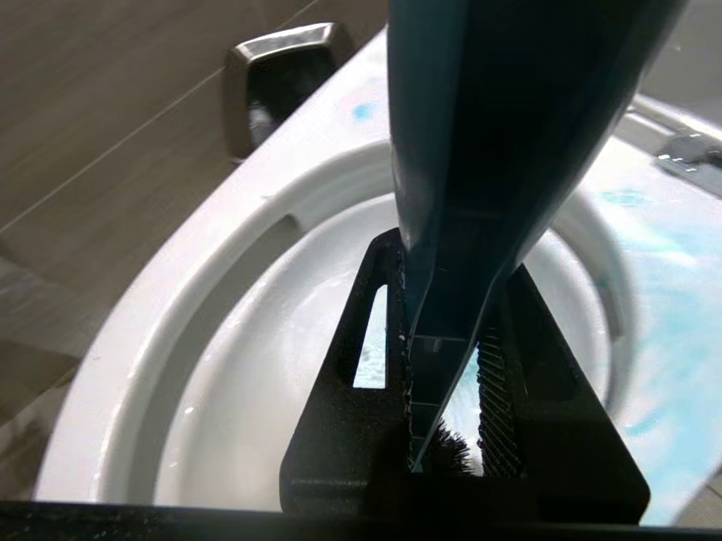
Q: Can you tell if the surface at <94, 326> is more than 31 centimeters away from the camera?
A: yes
Q: I'd like the distance from the camera to the surface at <361, 22>. Measure in cm.
A: ~81.8 centimeters
Q: Identify whichever of the surface at <181, 124> and the surface at <271, 184> lies farther from the camera.
A: the surface at <181, 124>
Q: I want to know how far the surface at <145, 400> is from the camera. Measure in cm.
A: ~34.8 centimeters
Q: Would the surface at <20, 223> be more than 100 centimeters from the camera in this shot?
A: no
Q: What's the distance to the surface at <176, 426> from the camera position in cm?
A: ~37.9 centimeters
Q: What is the true 3D distance from the surface at <181, 124> to the surface at <145, 400> in cm?
A: ~48.4 centimeters
Q: Any idea how far the surface at <94, 326> is from the surface at <176, 426> in cm?
A: ~45.7 centimeters
